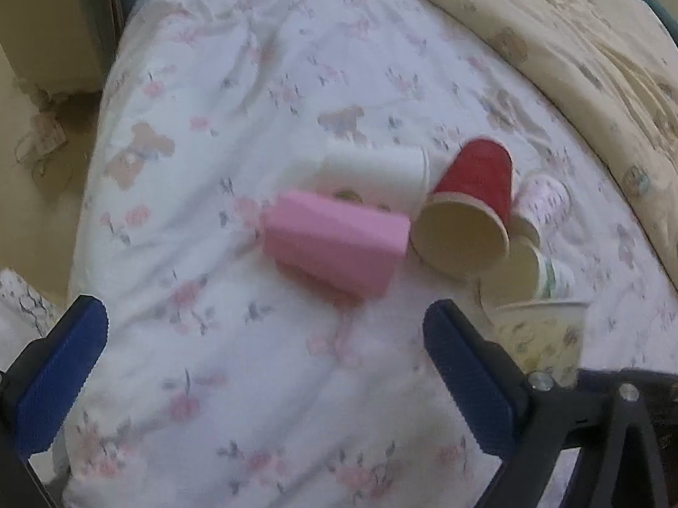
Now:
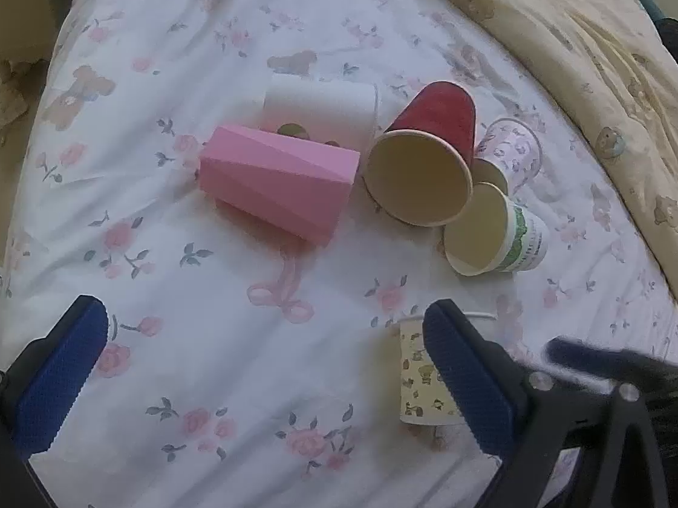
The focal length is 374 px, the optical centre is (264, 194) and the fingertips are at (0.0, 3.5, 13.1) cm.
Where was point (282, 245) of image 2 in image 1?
[336, 299]
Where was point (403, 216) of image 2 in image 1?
[444, 269]
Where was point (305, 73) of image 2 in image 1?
[354, 130]
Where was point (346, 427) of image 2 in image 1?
[388, 462]
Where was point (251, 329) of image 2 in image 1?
[309, 377]
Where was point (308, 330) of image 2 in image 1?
[358, 377]
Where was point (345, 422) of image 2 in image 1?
[388, 457]
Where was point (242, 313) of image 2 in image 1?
[301, 364]
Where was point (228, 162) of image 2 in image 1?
[292, 230]
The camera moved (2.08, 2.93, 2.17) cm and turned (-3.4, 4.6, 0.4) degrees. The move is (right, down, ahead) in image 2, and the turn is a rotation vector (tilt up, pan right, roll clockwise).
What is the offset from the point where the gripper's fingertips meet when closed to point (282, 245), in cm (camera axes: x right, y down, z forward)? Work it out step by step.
Match in image 1: (336, 299)
Lens distortion: too large to triangulate
Estimated depth ≈ 25.7 cm
Right of the camera = (x - centre x) × depth / focal length = (282 - 264) × 25.7 / 374 = 1.2 cm
Down from the camera = (y - centre y) × depth / focal length = (245 - 194) × 25.7 / 374 = 3.5 cm
From the fingertips = (right, down, depth) - fingertips = (1.2, 3.5, 25.7) - (0.0, 3.5, 13.1) = (1.2, 0.0, 12.6) cm
Between the fingers? no
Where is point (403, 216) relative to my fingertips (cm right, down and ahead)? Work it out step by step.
Match in image 1: (444, 269)
Lens distortion: too large to triangulate
Estimated depth ≈ 28.6 cm
Right of the camera ≈ 11.3 cm
Down from the camera ≈ 1.8 cm
From the fingertips = (right, down, depth) - fingertips = (11.3, 1.8, 28.6) - (0.0, 3.5, 13.1) = (11.3, -1.7, 15.5) cm
Between the fingers? no
